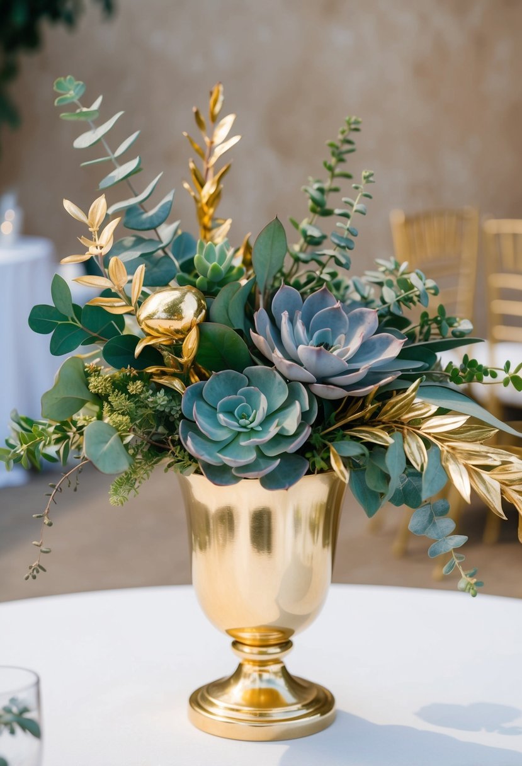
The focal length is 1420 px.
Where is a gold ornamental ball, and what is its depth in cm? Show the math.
Location: (172, 312)
Opposite edges: (138, 322), (205, 302)
Size in pixels = sqrt((205 - 138)^2 + (322 - 302)^2) = 70 px
True size ≈ 5.1 cm
Distance = focal length * true size / size in pixels = 1420 * 5.1 / 70 = 103.5 cm
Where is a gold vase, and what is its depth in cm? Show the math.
Location: (262, 599)
Opposite edges: (257, 479), (259, 739)
Size in pixels = sqrt((259 - 257)^2 + (739 - 479)^2) = 260 px
True size ≈ 20.1 cm
Distance = focal length * true size / size in pixels = 1420 * 20.1 / 260 = 109.8 cm
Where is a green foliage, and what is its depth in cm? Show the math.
Location: (121, 177)
Opposite edges: (70, 78), (169, 280)
Size in pixels = sqrt((169 - 70)^2 + (280 - 78)^2) = 225 px
True size ≈ 17.7 cm
Distance = focal length * true size / size in pixels = 1420 * 17.7 / 225 = 111.7 cm
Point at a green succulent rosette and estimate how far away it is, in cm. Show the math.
Location: (248, 426)
Opposite edges: (184, 414), (306, 437)
Size in pixels = sqrt((306 - 184)^2 + (437 - 414)^2) = 124 px
True size ≈ 8.8 cm
Distance = focal length * true size / size in pixels = 1420 * 8.8 / 124 = 100.8 cm
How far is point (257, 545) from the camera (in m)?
1.074
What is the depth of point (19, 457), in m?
1.072
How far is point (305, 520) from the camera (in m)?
1.078
